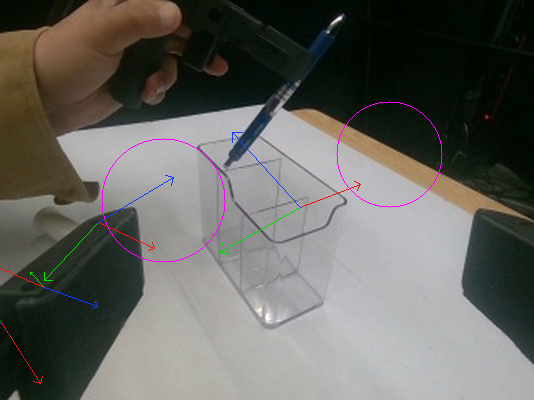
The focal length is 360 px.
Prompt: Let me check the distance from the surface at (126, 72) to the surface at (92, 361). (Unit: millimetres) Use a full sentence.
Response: distance from the surface at (126, 72) to the surface at (92, 361) is roughly 248 mm

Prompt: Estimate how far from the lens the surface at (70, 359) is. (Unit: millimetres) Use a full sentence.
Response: The picture puts the surface at (70, 359) at a depth of 62 mm.

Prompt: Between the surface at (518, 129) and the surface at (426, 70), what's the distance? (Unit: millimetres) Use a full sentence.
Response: Between the surface at (518, 129) and the surface at (426, 70), the distance is 789 mm.

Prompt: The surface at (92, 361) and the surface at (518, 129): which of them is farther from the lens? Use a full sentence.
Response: Of the surface at (92, 361) and the surface at (518, 129), the one farther from the camera is the surface at (518, 129).

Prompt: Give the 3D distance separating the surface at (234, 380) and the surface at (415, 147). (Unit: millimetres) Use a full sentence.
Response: distance from the surface at (234, 380) to the surface at (415, 147) is roughly 1642 mm

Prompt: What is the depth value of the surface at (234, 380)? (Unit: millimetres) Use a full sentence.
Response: The camera sees the surface at (234, 380) at a depth of 240 mm.

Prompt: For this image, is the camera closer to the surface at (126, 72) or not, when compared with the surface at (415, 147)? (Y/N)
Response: Y

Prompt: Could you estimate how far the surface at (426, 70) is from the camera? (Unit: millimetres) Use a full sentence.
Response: The surface at (426, 70) is at a depth of 1509 mm.

